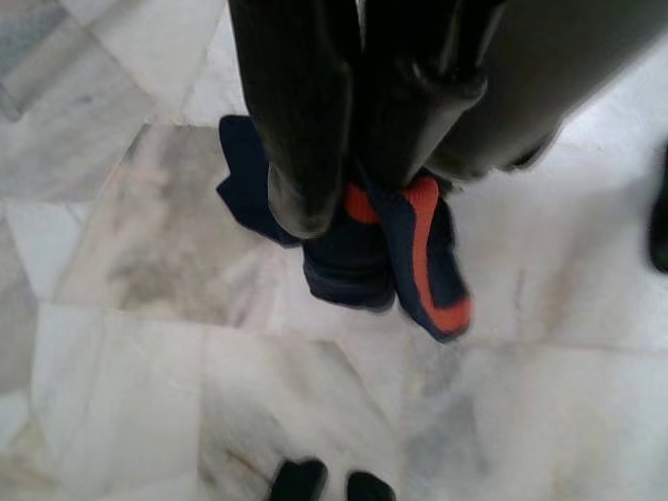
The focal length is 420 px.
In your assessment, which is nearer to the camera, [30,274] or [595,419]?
[595,419]

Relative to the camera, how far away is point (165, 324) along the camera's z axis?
2.078 feet

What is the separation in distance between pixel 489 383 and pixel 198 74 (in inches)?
23.98

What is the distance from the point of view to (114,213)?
647mm

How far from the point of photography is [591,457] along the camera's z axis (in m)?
0.547

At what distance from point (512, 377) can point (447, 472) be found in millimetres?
159

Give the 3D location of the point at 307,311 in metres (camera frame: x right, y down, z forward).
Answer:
(-0.037, 0.087, 0.601)

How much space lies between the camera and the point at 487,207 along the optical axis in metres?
0.566

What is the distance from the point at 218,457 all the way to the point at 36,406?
0.316 meters

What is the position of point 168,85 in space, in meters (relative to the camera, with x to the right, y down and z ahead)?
(-0.250, -0.251, 0.636)

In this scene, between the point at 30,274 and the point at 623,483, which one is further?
the point at 30,274

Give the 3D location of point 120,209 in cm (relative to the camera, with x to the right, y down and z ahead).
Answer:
(-32.9, -6.4, 64.6)

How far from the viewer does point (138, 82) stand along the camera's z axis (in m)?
0.644

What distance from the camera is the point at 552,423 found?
0.554m

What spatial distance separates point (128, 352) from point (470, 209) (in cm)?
54.8

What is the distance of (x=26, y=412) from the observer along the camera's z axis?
67.2cm

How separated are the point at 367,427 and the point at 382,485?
78 mm

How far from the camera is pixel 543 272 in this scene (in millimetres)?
557

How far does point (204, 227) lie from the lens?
625 mm

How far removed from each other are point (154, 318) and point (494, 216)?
51.6 cm
